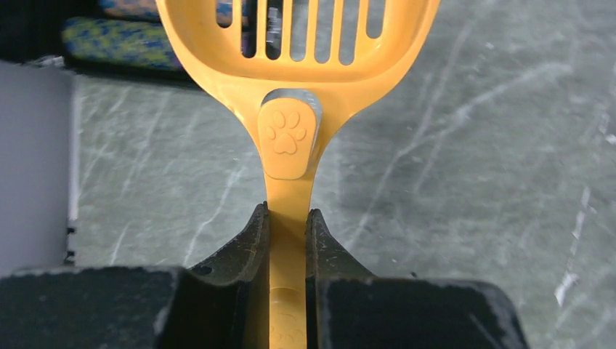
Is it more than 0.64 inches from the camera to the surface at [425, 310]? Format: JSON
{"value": true}
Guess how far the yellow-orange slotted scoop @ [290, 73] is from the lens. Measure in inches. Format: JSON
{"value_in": 4.8}
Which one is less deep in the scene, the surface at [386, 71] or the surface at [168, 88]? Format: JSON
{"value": "surface at [386, 71]"}
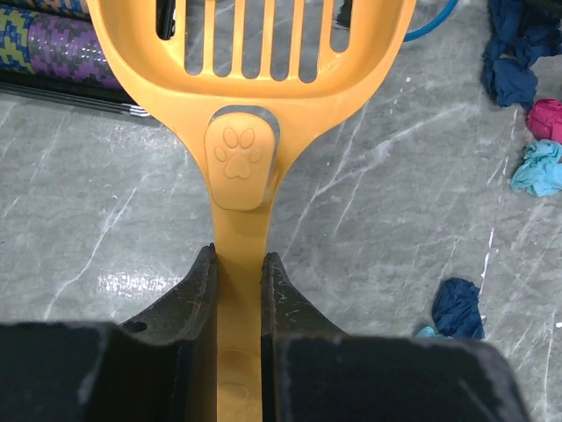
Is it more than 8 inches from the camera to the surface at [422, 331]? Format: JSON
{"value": true}
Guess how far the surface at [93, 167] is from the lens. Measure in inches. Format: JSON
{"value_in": 11.0}
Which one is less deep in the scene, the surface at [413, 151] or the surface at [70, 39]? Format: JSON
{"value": "surface at [70, 39]"}
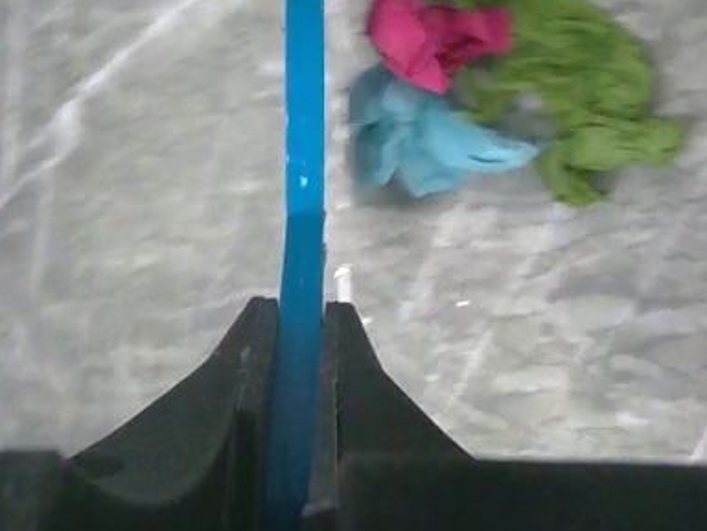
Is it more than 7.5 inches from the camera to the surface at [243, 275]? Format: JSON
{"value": true}
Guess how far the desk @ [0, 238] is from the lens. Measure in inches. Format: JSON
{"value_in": 13.2}
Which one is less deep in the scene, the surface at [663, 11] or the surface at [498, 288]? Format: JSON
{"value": "surface at [663, 11]"}
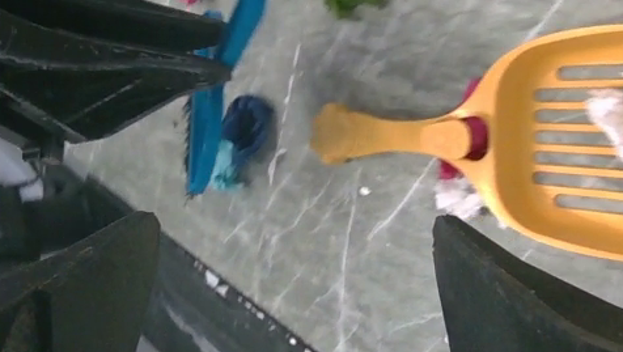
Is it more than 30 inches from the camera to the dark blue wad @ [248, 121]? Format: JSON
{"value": false}
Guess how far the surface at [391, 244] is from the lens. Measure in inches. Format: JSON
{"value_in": 14.6}
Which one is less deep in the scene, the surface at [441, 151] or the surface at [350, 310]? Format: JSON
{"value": "surface at [441, 151]"}
